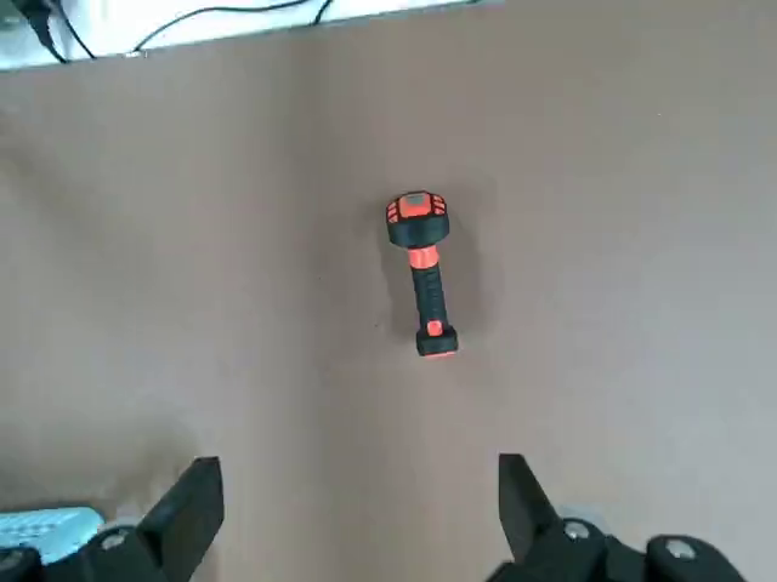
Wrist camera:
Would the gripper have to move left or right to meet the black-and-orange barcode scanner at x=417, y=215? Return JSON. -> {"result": "right"}
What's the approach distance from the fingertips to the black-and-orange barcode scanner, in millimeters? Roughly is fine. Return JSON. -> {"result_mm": 370}
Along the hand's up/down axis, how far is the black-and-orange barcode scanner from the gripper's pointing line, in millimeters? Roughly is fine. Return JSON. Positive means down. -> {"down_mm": -97}
